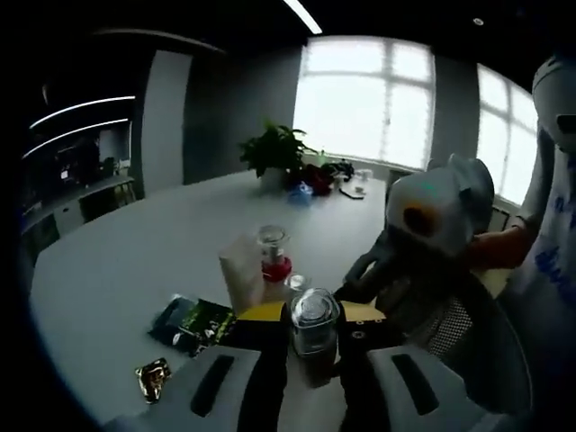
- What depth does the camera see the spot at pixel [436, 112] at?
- 163cm
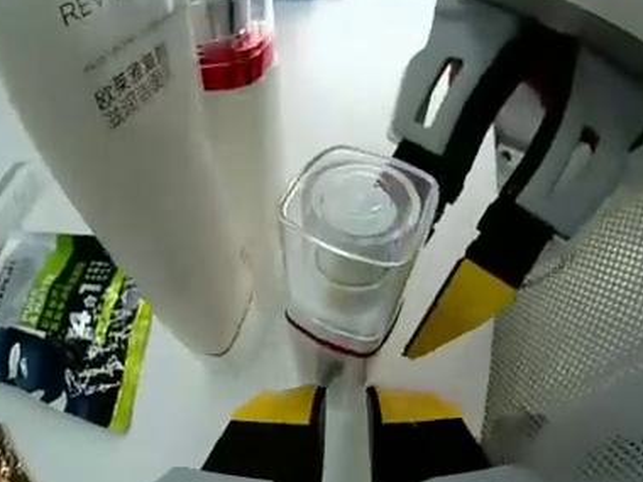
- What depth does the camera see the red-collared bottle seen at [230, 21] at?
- 9cm
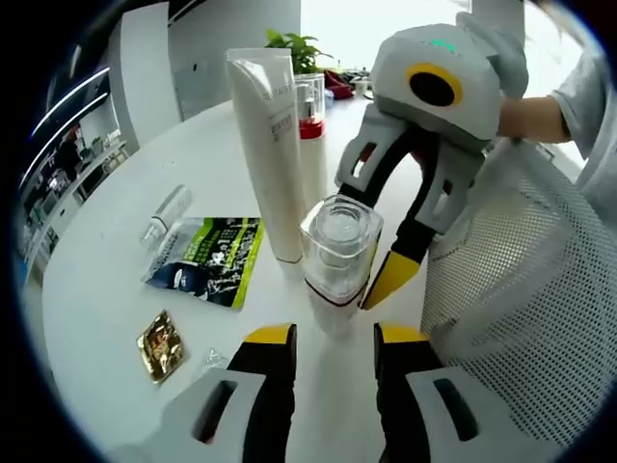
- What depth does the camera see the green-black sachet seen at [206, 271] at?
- 19cm
